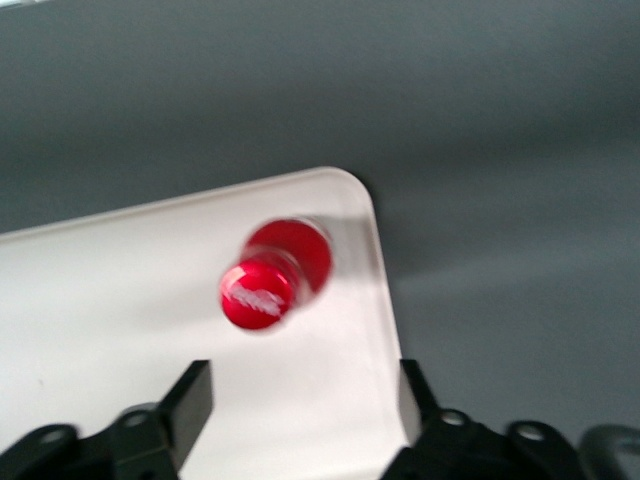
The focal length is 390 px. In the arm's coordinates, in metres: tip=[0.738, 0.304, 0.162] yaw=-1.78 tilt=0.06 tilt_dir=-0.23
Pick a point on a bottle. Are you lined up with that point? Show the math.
Bottle: pixel (281, 270)
Going straight down, the gripper lands at: (313, 292)
Error right in the image ~ -0.007 m
Error up in the image ~ 0.041 m
Image right, in the arm's axes = (cos(yaw), sin(yaw)) = (cos(-1.78), sin(-1.78)) = (-0.208, -0.978)
Image up, in the arm's axes = (-sin(yaw), cos(yaw)) = (0.978, -0.208)
Move = error right * image right + error up * image up = -0.007 * (-0.208, -0.978) + 0.041 * (0.978, -0.208) = (0.042, -0.002) m
Target = tip + move = (0.738, 0.304) + (0.042, -0.002) = (0.780, 0.302) m
Length of the move = sqrt(0.042**2 + (-0.002)**2) = 0.042 m
Lined up (within 0.02 m)? 0.042 >= 0.02, so no
